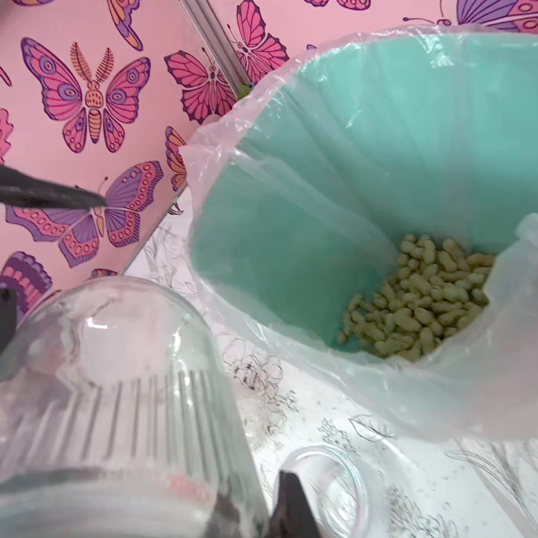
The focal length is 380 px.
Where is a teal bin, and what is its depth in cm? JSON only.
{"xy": [441, 133], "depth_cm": 29.8}
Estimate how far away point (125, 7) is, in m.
0.654
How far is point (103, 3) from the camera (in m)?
0.629
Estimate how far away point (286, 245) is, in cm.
33.7
